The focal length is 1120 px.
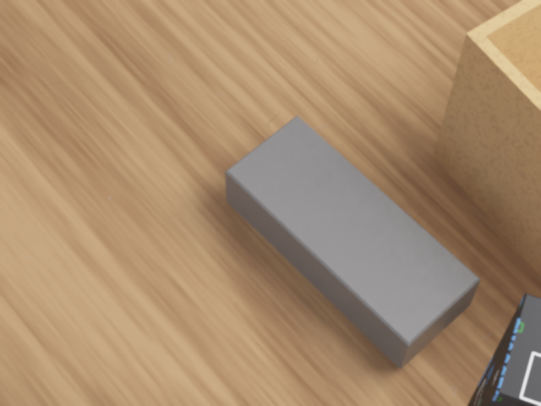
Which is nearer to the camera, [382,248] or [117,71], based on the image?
[382,248]

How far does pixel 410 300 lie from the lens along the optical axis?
1.939 ft

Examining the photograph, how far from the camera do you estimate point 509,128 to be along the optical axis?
1.919 feet

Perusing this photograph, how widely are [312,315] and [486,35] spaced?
0.18m

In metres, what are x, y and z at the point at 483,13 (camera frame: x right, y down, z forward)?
(0.139, -0.124, 0.732)

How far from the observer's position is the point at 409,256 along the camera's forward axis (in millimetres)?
604

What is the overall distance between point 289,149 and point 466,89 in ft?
0.34

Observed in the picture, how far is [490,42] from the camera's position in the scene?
57.0 cm

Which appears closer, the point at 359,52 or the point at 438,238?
the point at 438,238

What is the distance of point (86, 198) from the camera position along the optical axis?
0.66 metres

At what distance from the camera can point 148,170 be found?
67.0cm

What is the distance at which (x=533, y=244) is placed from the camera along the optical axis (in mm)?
628

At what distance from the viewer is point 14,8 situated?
728 millimetres

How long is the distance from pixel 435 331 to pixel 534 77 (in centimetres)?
16.7

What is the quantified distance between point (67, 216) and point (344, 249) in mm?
168

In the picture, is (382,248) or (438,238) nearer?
(382,248)

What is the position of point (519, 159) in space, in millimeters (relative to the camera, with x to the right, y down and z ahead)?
(132, -23, 593)
